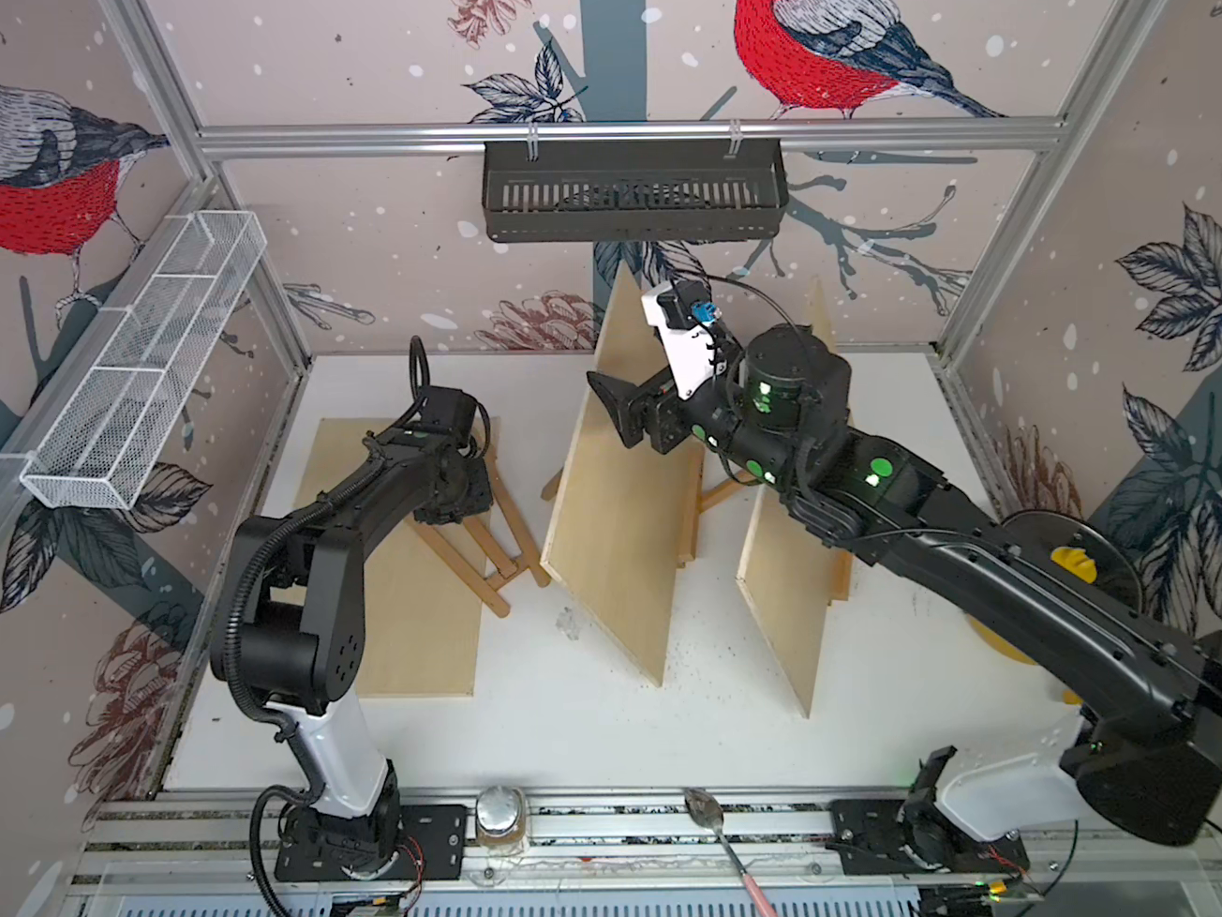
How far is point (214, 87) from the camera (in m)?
0.92
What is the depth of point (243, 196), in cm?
102.7
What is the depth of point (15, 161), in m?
0.69
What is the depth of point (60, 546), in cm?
73.1
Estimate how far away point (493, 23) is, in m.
0.86
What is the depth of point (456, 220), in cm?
107.6
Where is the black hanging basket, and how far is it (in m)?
(529, 196), 0.949 m
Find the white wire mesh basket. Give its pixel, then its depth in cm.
(104, 442), 72.0 cm
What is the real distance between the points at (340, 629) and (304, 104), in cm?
74.2
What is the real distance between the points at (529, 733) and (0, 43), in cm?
92.0
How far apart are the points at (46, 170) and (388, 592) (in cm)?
62.5
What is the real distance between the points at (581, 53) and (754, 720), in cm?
87.6
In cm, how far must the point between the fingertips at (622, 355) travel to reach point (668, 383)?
10.1
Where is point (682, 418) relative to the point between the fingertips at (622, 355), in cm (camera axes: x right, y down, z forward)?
4.7, 5.9, -7.6
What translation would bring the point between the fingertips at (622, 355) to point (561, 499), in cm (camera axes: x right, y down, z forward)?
-5.9, 13.9, 1.2
